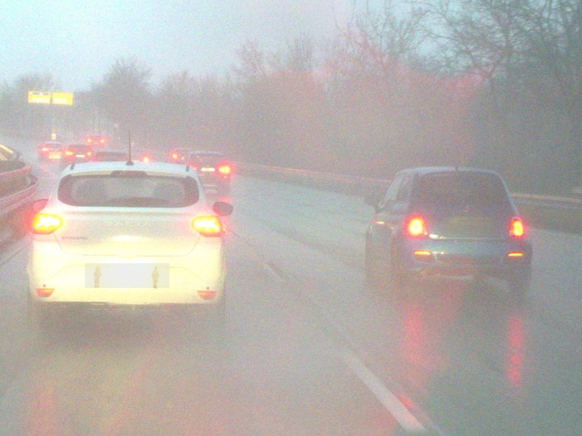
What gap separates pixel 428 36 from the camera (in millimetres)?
19205

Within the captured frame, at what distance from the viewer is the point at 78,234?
13.6 metres

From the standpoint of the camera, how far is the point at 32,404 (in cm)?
1345

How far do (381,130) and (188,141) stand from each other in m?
5.93

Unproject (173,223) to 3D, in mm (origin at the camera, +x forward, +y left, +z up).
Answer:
(13684, 932, -43)

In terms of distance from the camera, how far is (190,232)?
13674 mm

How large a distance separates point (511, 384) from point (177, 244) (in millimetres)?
6764

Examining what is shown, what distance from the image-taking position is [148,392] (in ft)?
44.5

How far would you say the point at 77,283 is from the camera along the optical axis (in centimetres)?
1358

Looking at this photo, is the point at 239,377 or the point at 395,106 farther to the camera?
the point at 395,106

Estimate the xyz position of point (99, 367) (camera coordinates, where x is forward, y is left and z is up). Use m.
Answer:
(13.60, 1.51, -1.18)

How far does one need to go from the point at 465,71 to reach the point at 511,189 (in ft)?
4.63

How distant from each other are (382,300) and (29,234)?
6.47 m

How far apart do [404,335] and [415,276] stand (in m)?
0.66

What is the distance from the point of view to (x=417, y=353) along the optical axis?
19161 mm

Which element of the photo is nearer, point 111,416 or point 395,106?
point 111,416

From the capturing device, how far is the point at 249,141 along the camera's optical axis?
13664mm

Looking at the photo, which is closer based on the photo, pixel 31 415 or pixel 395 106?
pixel 31 415

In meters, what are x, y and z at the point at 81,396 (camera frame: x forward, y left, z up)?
(13.50, 1.64, -1.40)

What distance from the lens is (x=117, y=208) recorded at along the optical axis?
13596 mm

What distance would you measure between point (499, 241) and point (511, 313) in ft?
2.62
